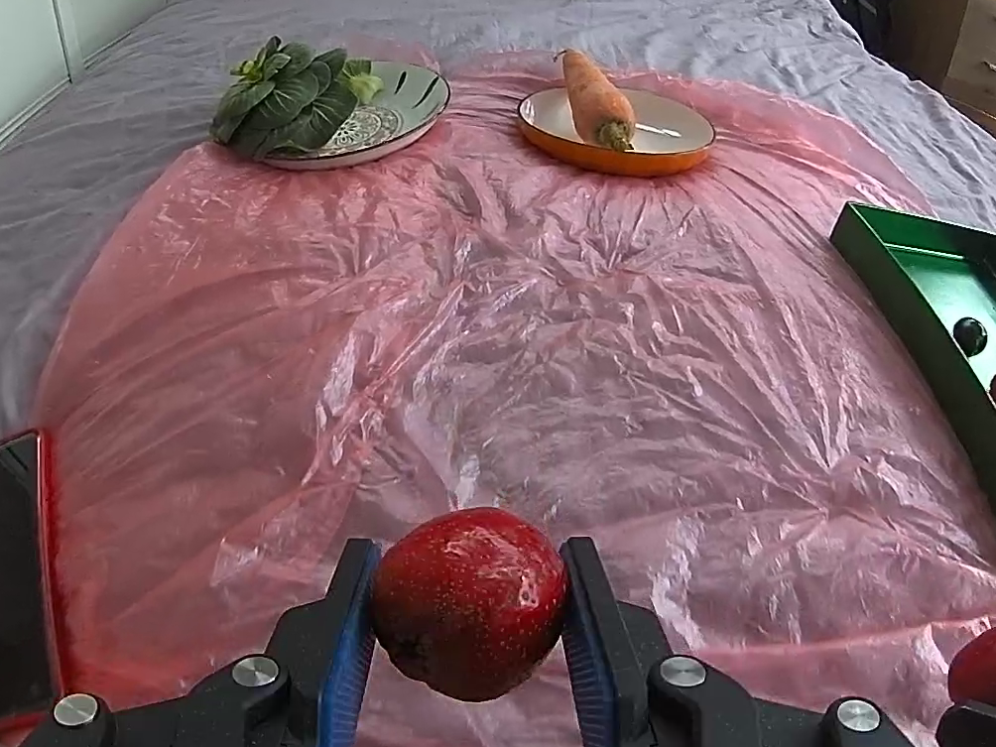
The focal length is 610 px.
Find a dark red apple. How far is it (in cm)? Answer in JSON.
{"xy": [468, 603], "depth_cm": 9.3}
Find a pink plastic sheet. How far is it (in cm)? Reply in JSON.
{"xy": [511, 345], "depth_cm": 30.4}
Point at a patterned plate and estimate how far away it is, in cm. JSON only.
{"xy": [401, 111], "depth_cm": 51.5}
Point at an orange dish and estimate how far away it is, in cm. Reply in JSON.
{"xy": [645, 147], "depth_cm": 45.8}
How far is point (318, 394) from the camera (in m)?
0.27
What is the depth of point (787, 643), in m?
0.20
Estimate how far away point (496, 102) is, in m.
0.52
